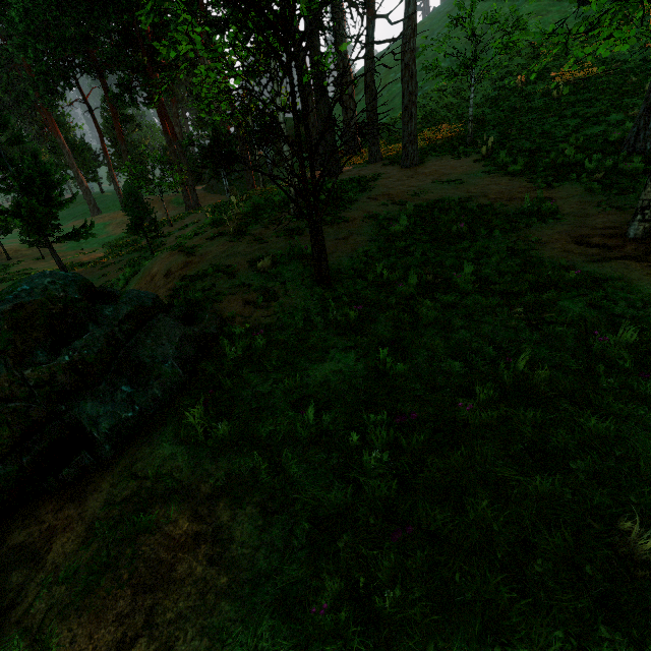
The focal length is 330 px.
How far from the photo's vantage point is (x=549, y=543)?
215 cm

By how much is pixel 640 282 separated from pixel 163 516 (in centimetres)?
636

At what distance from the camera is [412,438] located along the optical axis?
9.29ft

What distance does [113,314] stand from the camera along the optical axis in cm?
440

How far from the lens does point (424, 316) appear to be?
15.0ft

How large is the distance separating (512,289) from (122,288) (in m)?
13.4

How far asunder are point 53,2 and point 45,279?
3732cm

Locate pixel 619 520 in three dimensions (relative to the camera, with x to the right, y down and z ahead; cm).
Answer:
(192, 127, 212)

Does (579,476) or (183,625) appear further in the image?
(579,476)

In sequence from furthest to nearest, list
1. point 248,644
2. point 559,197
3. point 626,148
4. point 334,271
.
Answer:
point 626,148
point 559,197
point 334,271
point 248,644

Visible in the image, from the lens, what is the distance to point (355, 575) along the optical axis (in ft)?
7.53

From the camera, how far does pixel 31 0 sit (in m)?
24.0

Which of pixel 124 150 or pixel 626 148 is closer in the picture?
pixel 626 148

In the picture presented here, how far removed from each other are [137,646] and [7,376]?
9.83ft

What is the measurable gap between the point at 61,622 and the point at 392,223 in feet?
25.2

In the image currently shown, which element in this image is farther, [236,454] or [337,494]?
[236,454]

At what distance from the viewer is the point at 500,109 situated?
19516mm

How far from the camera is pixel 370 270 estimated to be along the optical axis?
6.16 meters

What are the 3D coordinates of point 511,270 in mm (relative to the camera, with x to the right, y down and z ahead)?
(2938, -878, 5152)

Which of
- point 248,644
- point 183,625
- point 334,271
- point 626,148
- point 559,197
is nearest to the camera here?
point 248,644

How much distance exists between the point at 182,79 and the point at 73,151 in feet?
109

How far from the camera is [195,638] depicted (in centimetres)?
218

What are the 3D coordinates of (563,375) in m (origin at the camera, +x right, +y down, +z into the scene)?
(2.39, 0.51, 3.28)
